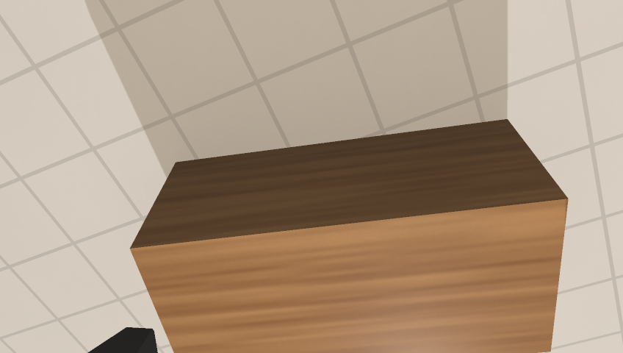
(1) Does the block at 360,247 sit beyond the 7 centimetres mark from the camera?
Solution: Yes.
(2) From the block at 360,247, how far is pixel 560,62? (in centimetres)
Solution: 7.3 centimetres.
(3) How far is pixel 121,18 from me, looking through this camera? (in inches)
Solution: 5.1 inches.
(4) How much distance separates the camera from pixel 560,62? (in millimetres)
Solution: 132 millimetres.
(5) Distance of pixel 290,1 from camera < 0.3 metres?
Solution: Yes.
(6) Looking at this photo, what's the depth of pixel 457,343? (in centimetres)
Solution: 12.7 centimetres.
